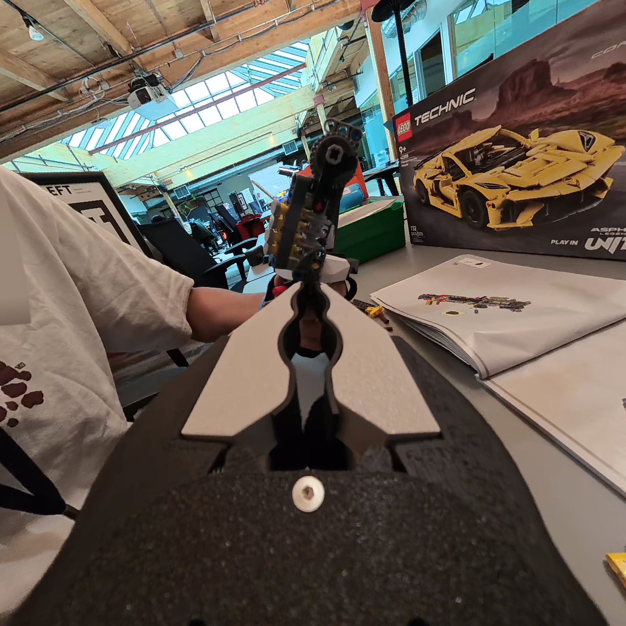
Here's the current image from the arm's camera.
**200 centimetres: is the spot at pixel (435, 81) farther than that from the camera? True or false?**
True.

**20 centimetres: is the spot at pixel (72, 435) farther than that from the camera? True or false?**
True.

**100 centimetres: is the spot at pixel (401, 250) farther than that from the camera? True or false?**
False.

**170 centimetres: is the spot at pixel (129, 22) farther than that from the camera? True or false?**
True.

**10 centimetres: is the spot at pixel (351, 414) farther than that from the camera? True or false?**
False.

**900 centimetres: is the spot at pixel (238, 49) farther than that from the camera? True or false?**
False.

**i need the depth for the spot at pixel (127, 321)
Round it. Spell it out.**
Thirty-seven centimetres.

**how far is it the spot at pixel (129, 22) to the spot at pixel (435, 81)
Round it. Spell it out.**
Four hundred ninety-nine centimetres.

